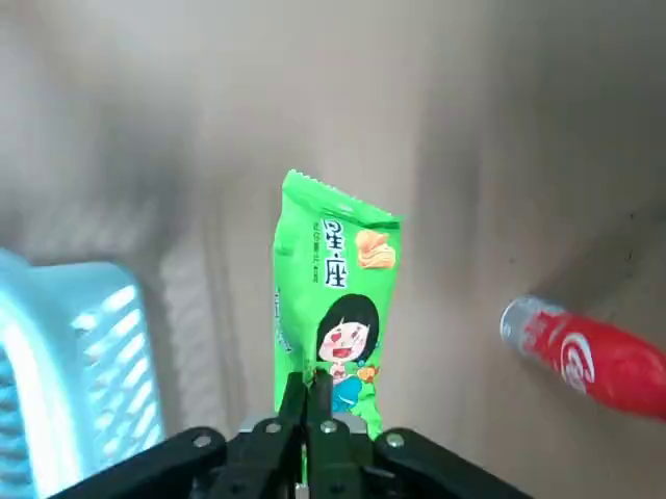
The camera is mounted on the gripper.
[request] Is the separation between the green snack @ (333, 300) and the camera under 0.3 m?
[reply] yes
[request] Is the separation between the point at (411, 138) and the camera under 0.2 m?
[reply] no
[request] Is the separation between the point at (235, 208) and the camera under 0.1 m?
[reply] no
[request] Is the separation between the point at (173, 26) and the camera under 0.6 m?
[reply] yes
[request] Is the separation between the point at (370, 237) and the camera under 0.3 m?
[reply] yes
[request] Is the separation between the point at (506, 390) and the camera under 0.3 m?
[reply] no
